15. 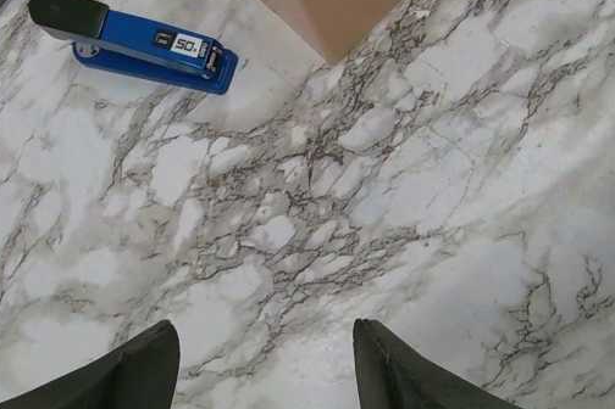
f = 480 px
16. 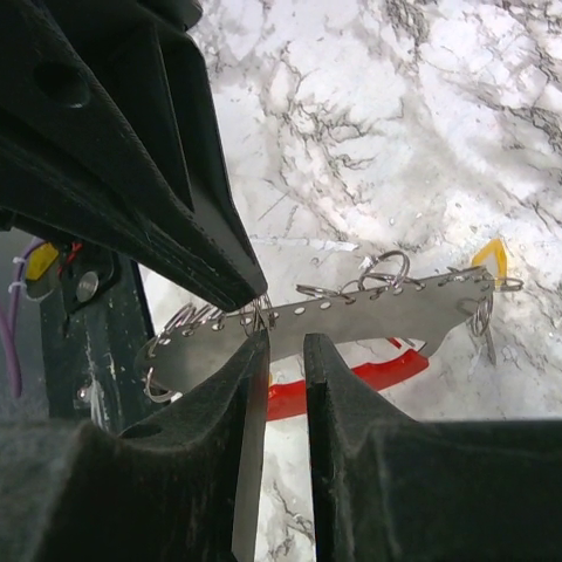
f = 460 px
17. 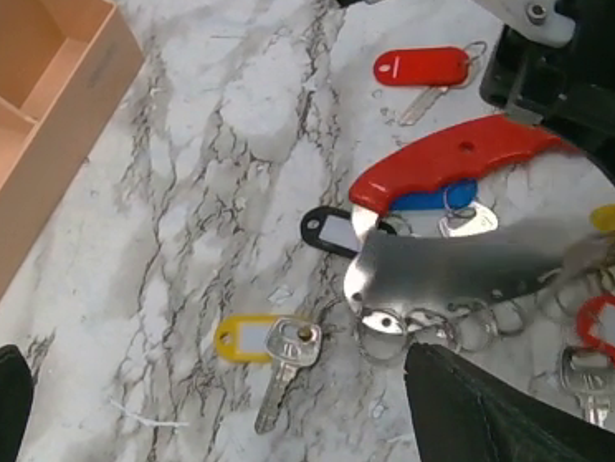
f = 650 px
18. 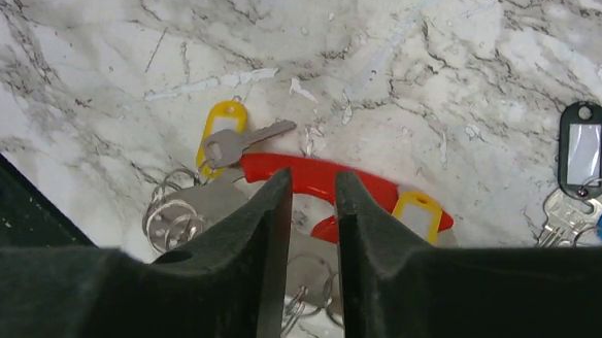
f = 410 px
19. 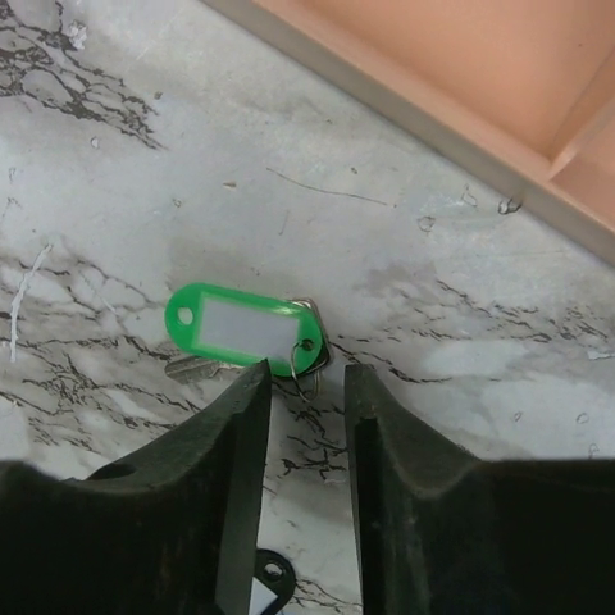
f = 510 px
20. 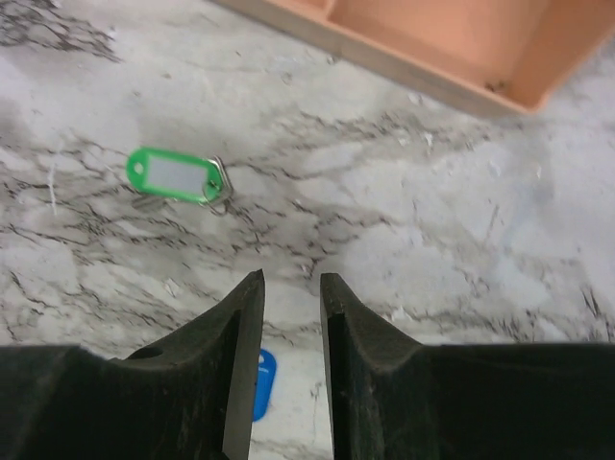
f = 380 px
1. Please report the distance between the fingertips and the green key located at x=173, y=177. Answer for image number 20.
8.5 cm
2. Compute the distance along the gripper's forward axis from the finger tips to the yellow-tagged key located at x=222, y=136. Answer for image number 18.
6.7 cm
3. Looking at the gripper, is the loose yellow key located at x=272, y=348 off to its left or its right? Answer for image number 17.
right
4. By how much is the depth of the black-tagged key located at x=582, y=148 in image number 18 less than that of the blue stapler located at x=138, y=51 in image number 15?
13.7 cm
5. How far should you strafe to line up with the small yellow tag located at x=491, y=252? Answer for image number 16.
right by 10.9 cm
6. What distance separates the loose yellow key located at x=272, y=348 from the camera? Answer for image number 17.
29.6 cm
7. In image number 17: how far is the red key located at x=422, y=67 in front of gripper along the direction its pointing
21.4 cm
